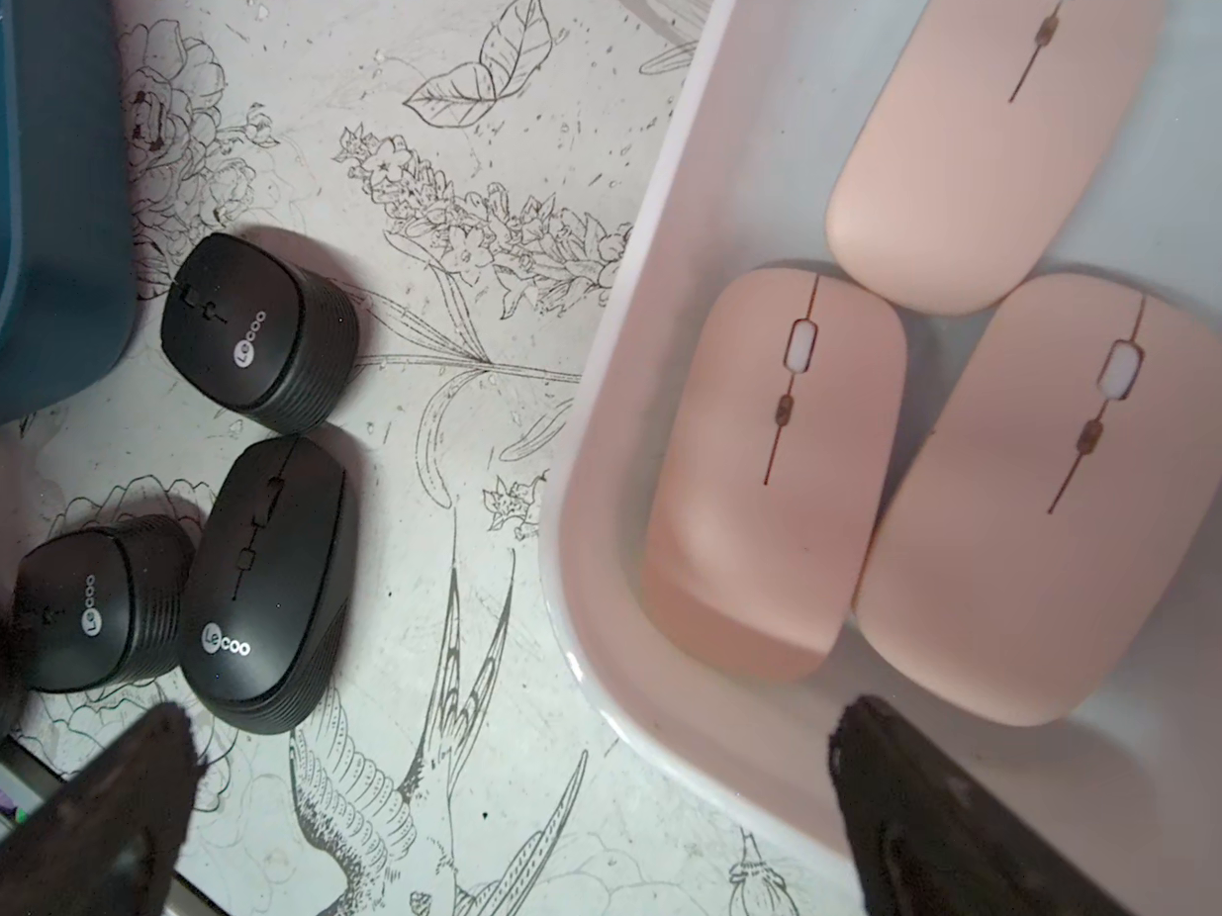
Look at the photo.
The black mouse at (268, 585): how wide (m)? Around 0.058 m
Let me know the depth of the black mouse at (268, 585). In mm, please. Around 229 mm
